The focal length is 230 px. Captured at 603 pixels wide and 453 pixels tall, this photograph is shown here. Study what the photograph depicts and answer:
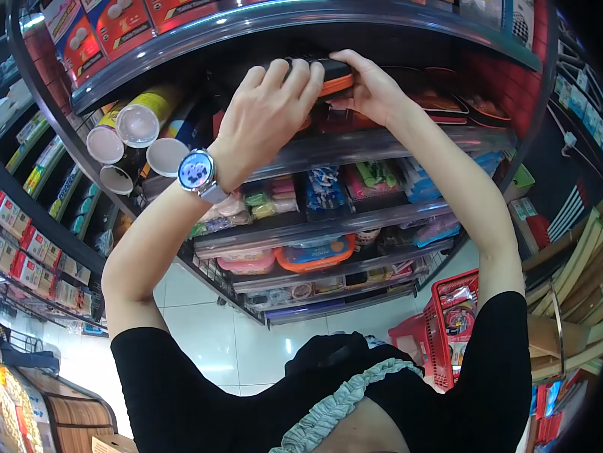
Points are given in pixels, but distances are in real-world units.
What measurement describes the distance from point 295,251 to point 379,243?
0.305 meters

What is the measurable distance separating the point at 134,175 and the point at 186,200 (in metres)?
0.186

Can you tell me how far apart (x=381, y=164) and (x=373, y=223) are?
164 millimetres

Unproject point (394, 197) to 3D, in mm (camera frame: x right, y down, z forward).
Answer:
(241, -73, 564)

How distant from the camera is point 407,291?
1301 millimetres

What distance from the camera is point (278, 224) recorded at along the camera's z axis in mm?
600

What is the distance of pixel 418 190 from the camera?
535mm

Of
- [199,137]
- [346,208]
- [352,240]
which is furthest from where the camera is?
[352,240]

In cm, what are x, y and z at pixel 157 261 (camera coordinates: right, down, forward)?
(-15.0, 3.7, 20.8)

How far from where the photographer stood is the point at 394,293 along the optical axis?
1.298 meters

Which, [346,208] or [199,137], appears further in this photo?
[346,208]

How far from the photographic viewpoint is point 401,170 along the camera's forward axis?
579 mm

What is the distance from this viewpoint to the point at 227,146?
0.697 feet

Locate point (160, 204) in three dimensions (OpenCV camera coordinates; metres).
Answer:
(-0.146, -0.023, 0.209)

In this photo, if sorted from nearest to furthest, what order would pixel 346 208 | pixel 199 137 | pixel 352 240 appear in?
pixel 199 137 → pixel 346 208 → pixel 352 240

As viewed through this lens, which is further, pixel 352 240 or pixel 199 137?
pixel 352 240

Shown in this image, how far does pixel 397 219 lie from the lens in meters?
0.623

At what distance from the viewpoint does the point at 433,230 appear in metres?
0.726

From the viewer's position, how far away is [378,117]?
0.262 meters

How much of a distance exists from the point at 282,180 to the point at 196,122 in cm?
32.6

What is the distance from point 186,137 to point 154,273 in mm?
190

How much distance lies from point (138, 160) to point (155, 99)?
12.6cm
